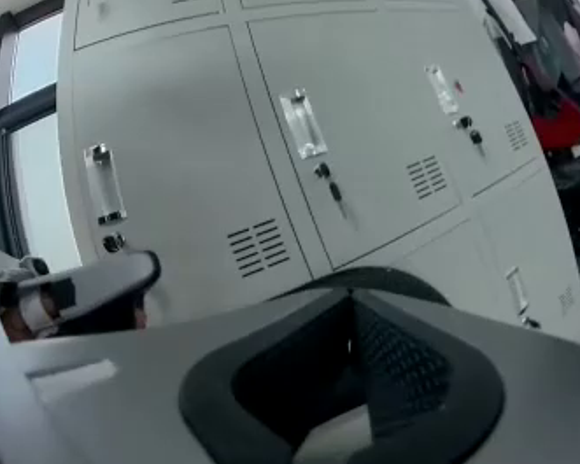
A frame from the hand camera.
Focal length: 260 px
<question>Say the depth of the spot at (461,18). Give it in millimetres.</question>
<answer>387 mm.</answer>
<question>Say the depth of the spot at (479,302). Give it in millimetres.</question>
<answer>406 mm.</answer>
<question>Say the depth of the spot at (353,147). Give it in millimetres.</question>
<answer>369 mm.</answer>
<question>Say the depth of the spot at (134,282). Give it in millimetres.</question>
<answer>189 mm.</answer>
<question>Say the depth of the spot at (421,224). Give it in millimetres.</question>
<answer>386 mm.</answer>
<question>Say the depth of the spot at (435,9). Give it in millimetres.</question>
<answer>378 mm.</answer>
